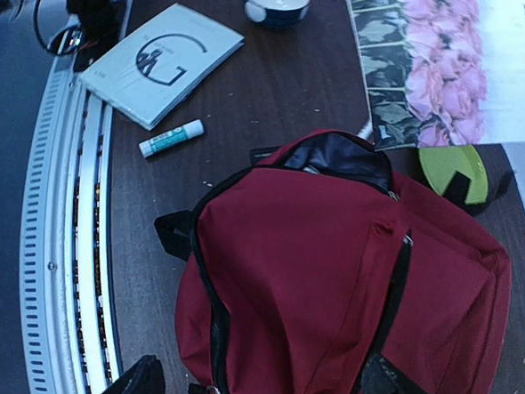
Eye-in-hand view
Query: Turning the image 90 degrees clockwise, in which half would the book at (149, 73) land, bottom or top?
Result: top
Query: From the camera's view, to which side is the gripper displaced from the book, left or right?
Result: right
